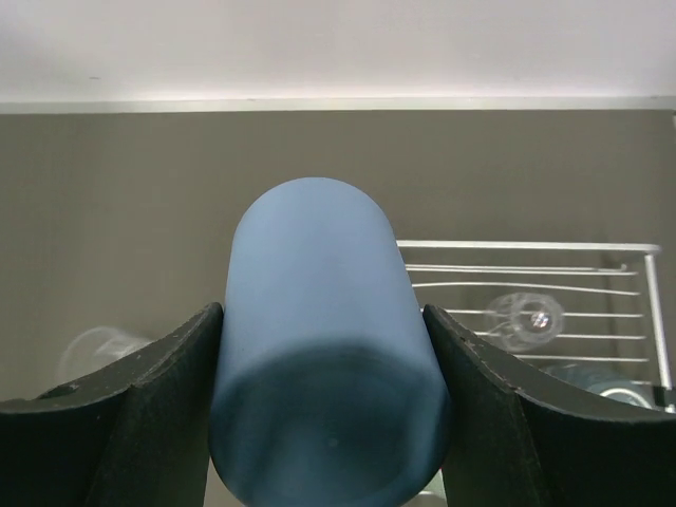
Q: Where along the depth axis is the spot at pixel column 105, row 266, counting from the camera? [millimeters] Format: JSON
A: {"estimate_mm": 565}
Q: Which of the two, the spot at pixel column 459, row 306 or the spot at pixel column 364, row 387, is further from the camera? Format: JSON
A: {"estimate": "spot at pixel column 459, row 306"}
Q: Range to the spot at pixel column 581, row 75? [millimeters] Format: JSON
A: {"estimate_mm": 535}
Q: How far apart are the spot at pixel column 581, row 75 and the spot at pixel column 364, row 387 in real space, point to point? [millimeters] Format: JSON
A: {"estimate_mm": 596}
